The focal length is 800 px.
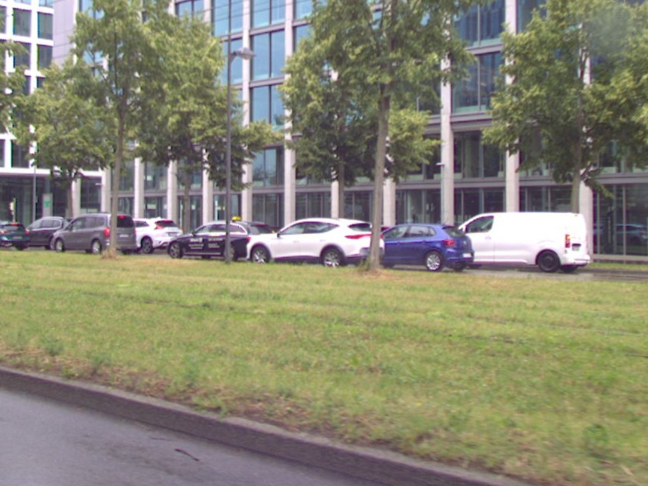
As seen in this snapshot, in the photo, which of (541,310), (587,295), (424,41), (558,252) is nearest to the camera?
(541,310)

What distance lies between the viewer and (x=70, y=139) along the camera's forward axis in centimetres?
4674

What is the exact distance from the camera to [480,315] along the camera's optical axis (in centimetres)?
1166

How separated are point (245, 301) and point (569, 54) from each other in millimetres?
19658

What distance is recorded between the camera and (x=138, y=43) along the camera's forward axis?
938 inches

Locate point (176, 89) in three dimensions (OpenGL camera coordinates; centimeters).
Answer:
(-447, 453, -2379)

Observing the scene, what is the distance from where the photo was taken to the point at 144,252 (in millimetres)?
36769

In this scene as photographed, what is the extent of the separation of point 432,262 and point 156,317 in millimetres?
14010

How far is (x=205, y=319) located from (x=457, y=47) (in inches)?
464

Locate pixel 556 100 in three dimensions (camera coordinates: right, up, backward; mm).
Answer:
(8731, 5245, -30653)

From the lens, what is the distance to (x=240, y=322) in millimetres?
10582

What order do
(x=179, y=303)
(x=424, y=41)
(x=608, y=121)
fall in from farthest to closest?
(x=608, y=121) > (x=424, y=41) > (x=179, y=303)

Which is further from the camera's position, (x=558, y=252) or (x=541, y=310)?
(x=558, y=252)

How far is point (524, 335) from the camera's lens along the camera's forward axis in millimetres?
9466

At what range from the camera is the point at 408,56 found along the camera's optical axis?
18803mm

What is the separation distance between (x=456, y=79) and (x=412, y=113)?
5.89 feet

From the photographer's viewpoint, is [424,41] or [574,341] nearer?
[574,341]

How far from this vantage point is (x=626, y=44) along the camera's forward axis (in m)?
27.4

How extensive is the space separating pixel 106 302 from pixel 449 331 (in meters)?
6.26

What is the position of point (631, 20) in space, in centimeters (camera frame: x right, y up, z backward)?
(1021, 724, -2709)

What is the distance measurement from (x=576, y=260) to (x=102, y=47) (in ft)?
51.1

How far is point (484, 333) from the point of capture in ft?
32.0

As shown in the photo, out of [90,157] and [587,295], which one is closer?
[587,295]
